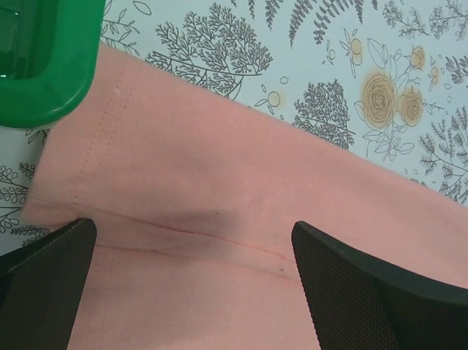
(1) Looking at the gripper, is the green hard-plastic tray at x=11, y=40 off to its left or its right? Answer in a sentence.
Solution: In this image, the green hard-plastic tray at x=11, y=40 sits on the gripper's left.
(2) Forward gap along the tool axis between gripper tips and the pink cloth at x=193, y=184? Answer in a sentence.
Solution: Projected onto the approach axis, the distance from the fingertips to the pink cloth at x=193, y=184 comes to 3 cm.
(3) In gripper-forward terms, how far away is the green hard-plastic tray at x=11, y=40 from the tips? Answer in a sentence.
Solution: Depth-wise, along the approach, the green hard-plastic tray at x=11, y=40 lies in front of the fingers by 5 cm.
